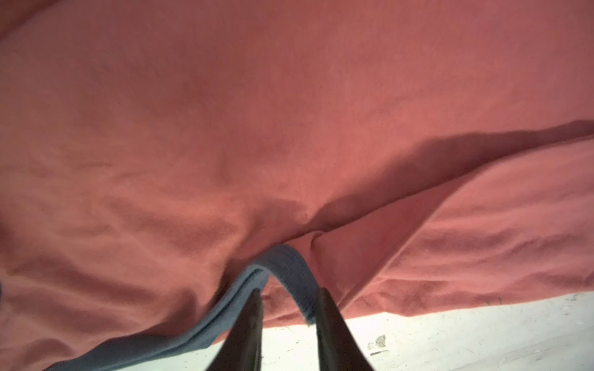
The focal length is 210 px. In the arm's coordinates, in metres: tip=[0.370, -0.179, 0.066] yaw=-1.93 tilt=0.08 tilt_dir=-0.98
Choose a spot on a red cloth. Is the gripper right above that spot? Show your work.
Red cloth: at (209, 130)
Spot straight below the gripper: (294, 300)
Gap right in the image ~ -0.040 m
Gap up in the image ~ 0.066 m
Image right, in the arm's axes = (cos(yaw), sin(yaw)) = (cos(-1.93), sin(-1.93)) = (-0.352, -0.936)
Image up, in the arm's axes = (-sin(yaw), cos(yaw)) = (0.936, -0.352)
Move = gap right * image right + gap up * image up = -0.040 * (-0.352, -0.936) + 0.066 * (0.936, -0.352) = (0.076, 0.014) m
Goal = tip + move = (0.370, -0.179) + (0.076, 0.014) = (0.446, -0.165) m
Length of the move = sqrt(0.076**2 + 0.014**2) = 0.077 m
Lined up (within 0.02 m)? 0.077 >= 0.02, so no
